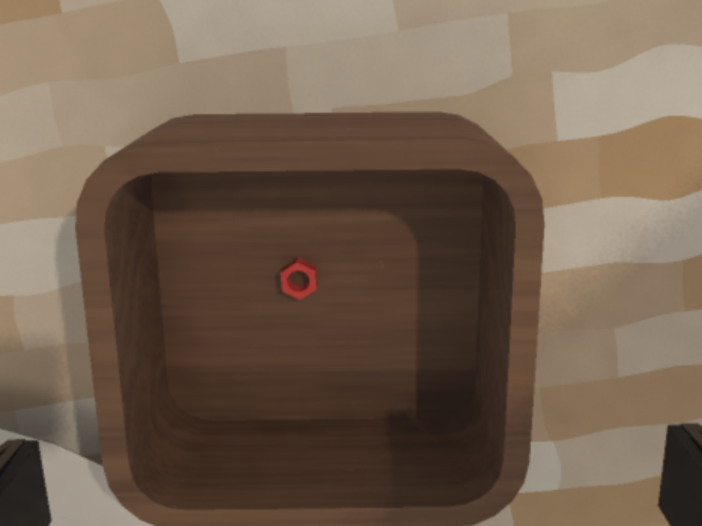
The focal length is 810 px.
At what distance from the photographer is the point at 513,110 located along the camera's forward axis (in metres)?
0.22

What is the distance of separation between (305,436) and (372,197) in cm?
7.3

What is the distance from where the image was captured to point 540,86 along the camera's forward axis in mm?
222

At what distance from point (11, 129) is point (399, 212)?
0.362 feet

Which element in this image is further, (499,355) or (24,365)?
(24,365)

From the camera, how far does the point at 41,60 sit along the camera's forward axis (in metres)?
0.22

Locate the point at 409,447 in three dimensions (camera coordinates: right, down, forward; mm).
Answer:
(17, 53, 233)

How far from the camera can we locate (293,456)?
0.751 feet

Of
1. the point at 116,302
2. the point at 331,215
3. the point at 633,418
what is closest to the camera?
the point at 116,302

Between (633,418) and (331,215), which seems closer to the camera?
(331,215)

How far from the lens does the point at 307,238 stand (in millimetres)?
232

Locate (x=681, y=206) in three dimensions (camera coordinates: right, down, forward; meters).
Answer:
(0.095, -0.016, 0.233)

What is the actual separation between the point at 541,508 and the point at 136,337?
5.60 inches

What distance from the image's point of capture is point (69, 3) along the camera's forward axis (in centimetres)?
21.5

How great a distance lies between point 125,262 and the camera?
7.87 inches

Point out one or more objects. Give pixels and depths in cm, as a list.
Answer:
- nut (298, 289): 23.3 cm
- tray (332, 365): 24.4 cm

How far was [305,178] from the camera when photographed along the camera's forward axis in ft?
0.74

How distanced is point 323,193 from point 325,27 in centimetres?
4.5
